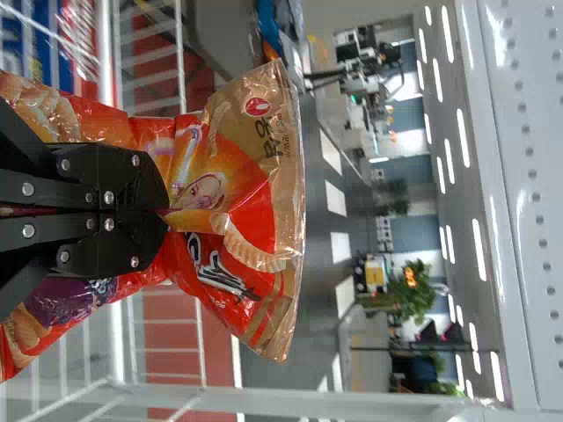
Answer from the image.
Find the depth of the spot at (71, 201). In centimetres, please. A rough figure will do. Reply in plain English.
The spot at (71, 201) is at a depth of 12 centimetres.
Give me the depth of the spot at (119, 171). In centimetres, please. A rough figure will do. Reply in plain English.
The camera is separated from the spot at (119, 171) by 14 centimetres.
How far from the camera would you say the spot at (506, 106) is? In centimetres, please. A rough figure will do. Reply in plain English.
The depth of the spot at (506, 106) is 25 centimetres.
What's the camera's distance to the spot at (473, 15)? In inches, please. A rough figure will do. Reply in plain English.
From the viewpoint of this photo, the spot at (473, 15) is 10 inches away.
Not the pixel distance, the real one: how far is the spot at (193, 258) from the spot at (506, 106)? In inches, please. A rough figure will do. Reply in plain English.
The vector from the spot at (193, 258) to the spot at (506, 106) has a length of 9 inches.
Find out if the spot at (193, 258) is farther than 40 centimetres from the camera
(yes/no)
no
